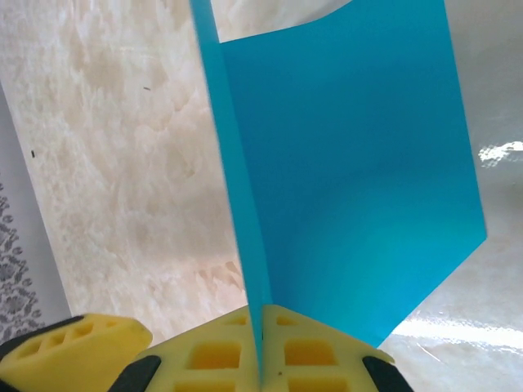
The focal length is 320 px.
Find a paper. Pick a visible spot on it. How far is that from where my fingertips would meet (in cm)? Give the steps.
Where the fingertips would meet: pixel (264, 320), depth ≈ 9.3 cm
Paper: pixel (359, 180), depth ≈ 13.2 cm
Ahead = object depth - fingertip depth = 13.2 - 9.3 = 3.9 cm
Right of the fingertips ≈ 4.0 cm
Down from the fingertips ≈ -4.3 cm
Distance = √(ahead² + right² + down²) = √(3.9² + 4.0² + (-4.3)²) = 7.0 cm
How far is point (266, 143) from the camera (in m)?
0.16
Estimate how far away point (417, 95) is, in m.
0.12
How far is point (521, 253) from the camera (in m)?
0.10
